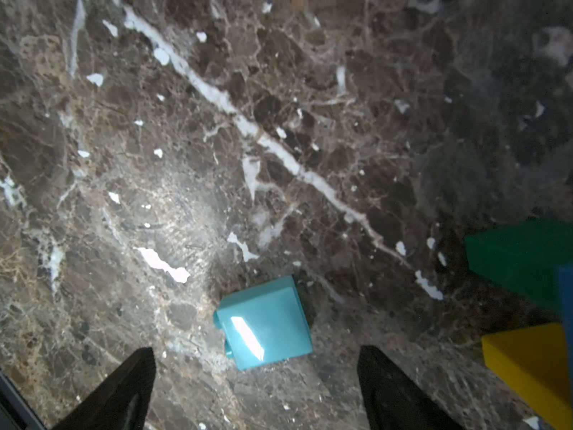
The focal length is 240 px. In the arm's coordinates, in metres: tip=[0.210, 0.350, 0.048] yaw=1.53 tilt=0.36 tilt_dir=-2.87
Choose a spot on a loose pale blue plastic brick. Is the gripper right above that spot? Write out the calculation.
Loose pale blue plastic brick: at (263, 321)
Where the gripper would land: (257, 332)
Offset right in the image ≈ 0.003 m
Offset up in the image ≈ 0.005 m
Image right, in the arm's axes = (cos(yaw), sin(yaw)) = (cos(1.53), sin(1.53)) = (0.041, 0.999)
Image up, in the arm's axes = (-sin(yaw), cos(yaw)) = (-0.999, 0.041)
Move = offset right × image right + offset up × image up = 0.003 × (0.041, 0.999) + 0.005 × (-0.999, 0.041) = (-0.005, 0.003) m
Target = tip + move = (0.210, 0.350) + (-0.005, 0.003) = (0.205, 0.353) m
Distance to move = √((-0.005)² + 0.003²) = 0.006 m
Lined up (within 0.02 m)? 0.006 < 0.02, so yes
